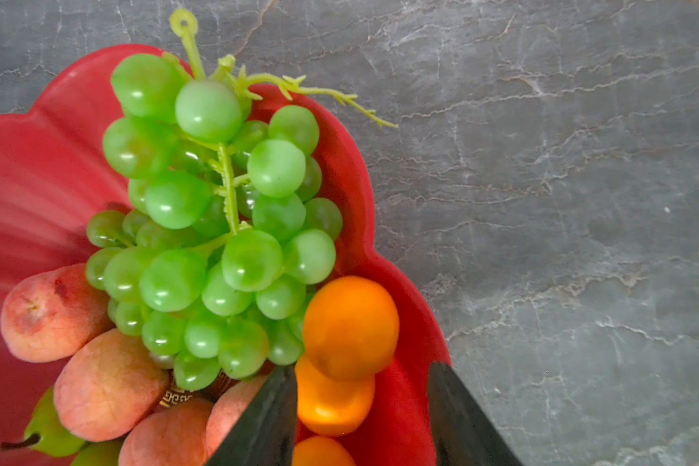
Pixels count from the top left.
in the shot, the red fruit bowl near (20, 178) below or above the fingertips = above
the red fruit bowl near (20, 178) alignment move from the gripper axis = left: 16 cm / up: 3 cm
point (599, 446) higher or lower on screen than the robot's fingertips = lower
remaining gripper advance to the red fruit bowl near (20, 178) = 8 cm
